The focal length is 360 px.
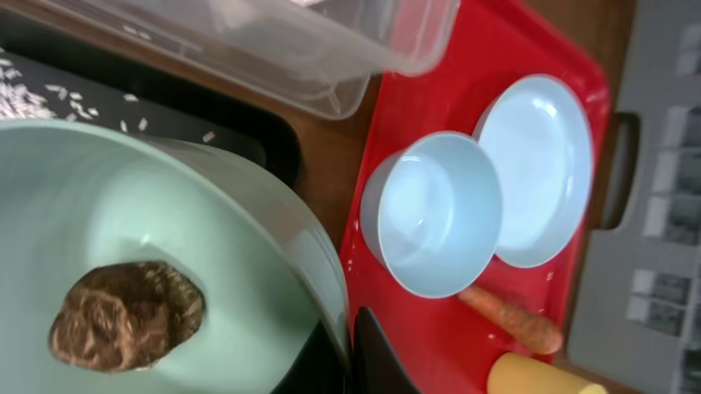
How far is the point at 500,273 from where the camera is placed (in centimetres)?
36.2

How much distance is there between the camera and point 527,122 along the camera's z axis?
0.36 m

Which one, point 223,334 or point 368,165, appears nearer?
point 223,334

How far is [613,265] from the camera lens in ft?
1.36

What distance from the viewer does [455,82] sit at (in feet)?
1.02

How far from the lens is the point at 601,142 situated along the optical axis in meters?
0.44

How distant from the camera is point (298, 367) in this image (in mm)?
62

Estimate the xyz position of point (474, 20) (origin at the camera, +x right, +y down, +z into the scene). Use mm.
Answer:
(110, -158, 314)

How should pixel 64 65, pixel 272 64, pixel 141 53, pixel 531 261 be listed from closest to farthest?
1. pixel 64 65
2. pixel 141 53
3. pixel 272 64
4. pixel 531 261

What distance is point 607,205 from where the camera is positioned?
446 millimetres

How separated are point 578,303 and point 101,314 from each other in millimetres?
496

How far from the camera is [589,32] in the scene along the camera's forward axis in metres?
0.41

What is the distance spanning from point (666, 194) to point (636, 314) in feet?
0.45

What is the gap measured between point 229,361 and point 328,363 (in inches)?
3.28

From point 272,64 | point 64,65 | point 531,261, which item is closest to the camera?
point 64,65

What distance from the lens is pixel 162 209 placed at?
0.382 feet

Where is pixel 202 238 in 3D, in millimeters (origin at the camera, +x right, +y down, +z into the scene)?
(-49, 13, 117)

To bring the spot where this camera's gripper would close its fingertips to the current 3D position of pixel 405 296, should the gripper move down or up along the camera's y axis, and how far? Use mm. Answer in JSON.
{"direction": "down", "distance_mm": 50}

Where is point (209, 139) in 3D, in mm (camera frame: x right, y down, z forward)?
(-87, -36, 218)

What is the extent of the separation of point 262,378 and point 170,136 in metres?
0.15

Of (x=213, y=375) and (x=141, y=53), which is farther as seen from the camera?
(x=141, y=53)

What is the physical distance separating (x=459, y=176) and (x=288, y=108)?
153 millimetres

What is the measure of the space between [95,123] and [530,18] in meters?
0.36

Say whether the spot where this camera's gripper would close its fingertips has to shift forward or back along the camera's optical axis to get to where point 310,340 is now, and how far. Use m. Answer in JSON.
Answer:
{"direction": "back", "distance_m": 0.022}

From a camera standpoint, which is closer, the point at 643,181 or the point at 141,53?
the point at 141,53

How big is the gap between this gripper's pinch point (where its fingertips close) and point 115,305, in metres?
0.07

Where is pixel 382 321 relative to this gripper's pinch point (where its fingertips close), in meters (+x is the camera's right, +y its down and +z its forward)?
(0.028, 0.069, 0.200)
